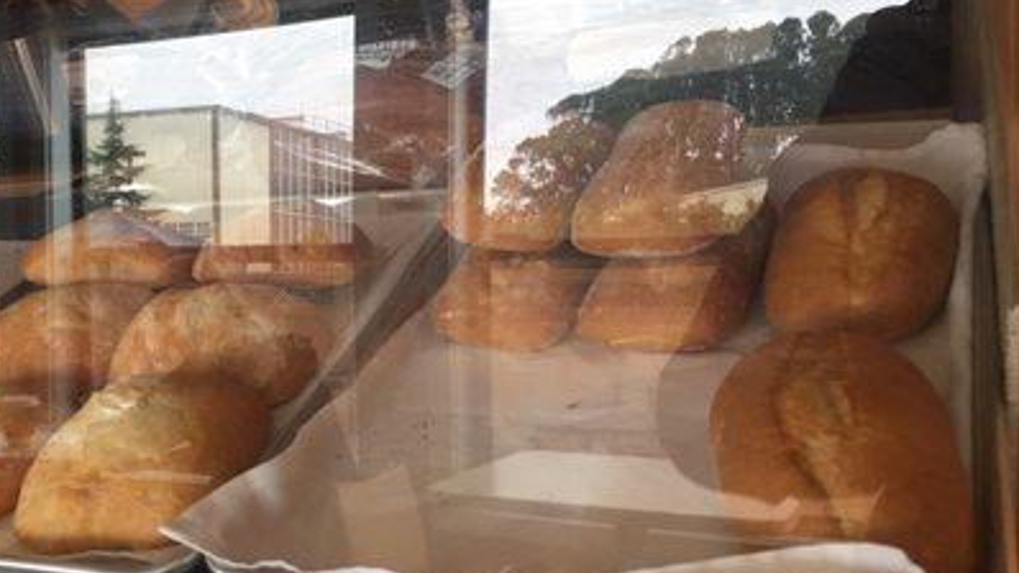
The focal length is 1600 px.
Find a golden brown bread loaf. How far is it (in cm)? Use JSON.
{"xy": [846, 451], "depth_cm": 90.1}
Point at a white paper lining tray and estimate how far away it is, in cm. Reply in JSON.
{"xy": [610, 551], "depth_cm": 92.5}
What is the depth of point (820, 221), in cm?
112.9
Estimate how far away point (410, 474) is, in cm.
105.4
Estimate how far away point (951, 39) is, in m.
1.214
